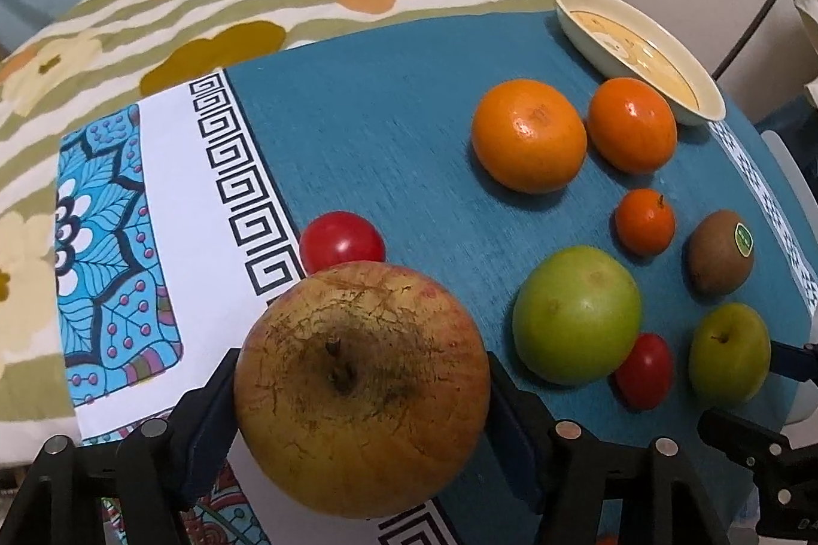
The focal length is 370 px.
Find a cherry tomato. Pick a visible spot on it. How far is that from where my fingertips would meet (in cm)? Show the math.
Where the fingertips would meet: pixel (361, 356), depth: about 13.1 cm
Cherry tomato: pixel (343, 241), depth: about 13.2 cm
Forward = object depth - fingertip depth = 13.2 - 13.1 = 0.1 cm
Right of the fingertips: about -0.7 cm
Down from the fingertips: about -4.1 cm
Distance = sqrt(forward^2 + right^2 + down^2) = sqrt(0.1^2 + (-0.7)^2 + (-4.1)^2) = 4.2 cm
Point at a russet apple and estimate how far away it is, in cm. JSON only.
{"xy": [362, 390], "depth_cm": 8.0}
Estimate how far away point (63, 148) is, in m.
0.180
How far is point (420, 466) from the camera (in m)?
0.076
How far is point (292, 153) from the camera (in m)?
0.180
